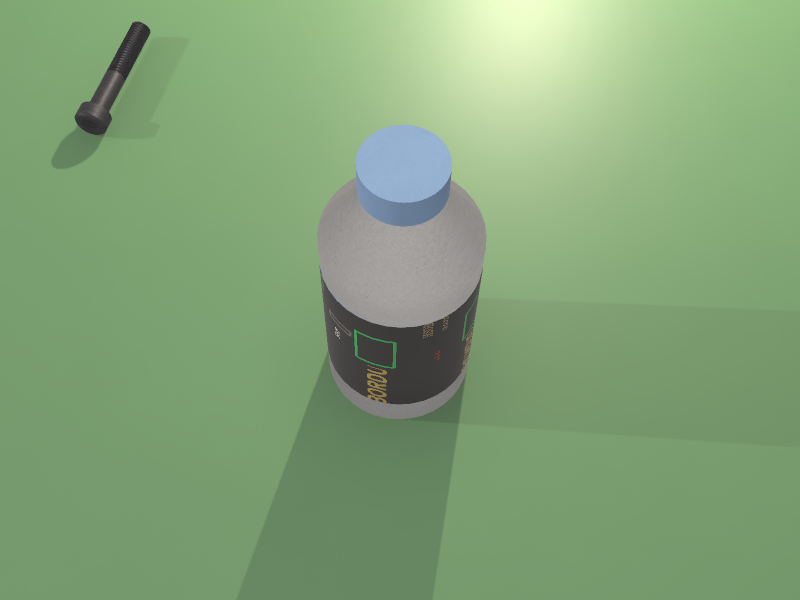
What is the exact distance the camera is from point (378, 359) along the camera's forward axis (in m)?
0.384

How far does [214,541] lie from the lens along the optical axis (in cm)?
40.4

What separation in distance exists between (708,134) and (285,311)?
21.9cm

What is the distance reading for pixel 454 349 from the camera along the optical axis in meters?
0.393

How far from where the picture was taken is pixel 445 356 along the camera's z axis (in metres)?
0.392

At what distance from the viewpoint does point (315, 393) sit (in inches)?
17.12

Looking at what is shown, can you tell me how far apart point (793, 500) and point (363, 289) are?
19.7 cm

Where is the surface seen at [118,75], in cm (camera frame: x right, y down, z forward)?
(-13.4, -10.7, 50.2)

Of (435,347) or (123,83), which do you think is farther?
(123,83)

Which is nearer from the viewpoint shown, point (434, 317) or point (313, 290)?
point (434, 317)

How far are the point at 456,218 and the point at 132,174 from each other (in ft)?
0.668

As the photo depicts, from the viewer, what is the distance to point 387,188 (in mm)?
323

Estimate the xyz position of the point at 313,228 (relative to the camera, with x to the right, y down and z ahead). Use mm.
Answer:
(-39, -32, 475)

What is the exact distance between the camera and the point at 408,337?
0.367m

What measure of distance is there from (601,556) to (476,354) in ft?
0.317

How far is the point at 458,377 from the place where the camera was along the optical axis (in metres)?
0.425

